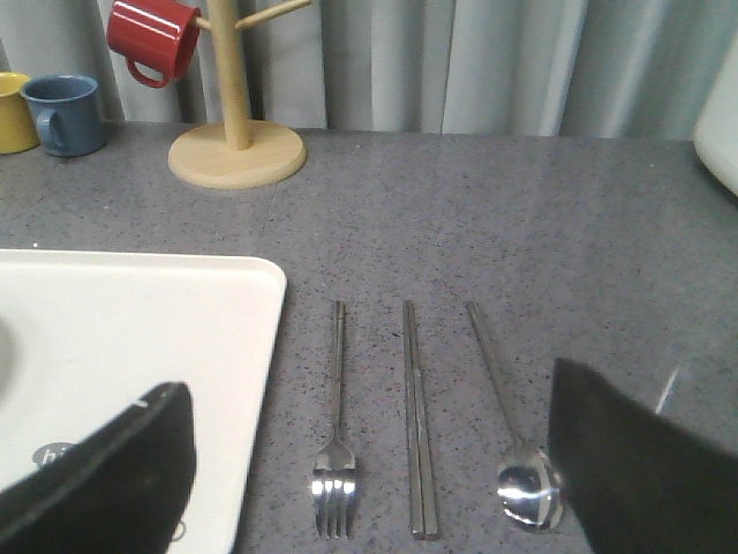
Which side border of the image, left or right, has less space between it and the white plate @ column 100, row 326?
left

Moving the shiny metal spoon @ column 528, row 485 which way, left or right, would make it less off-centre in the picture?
left

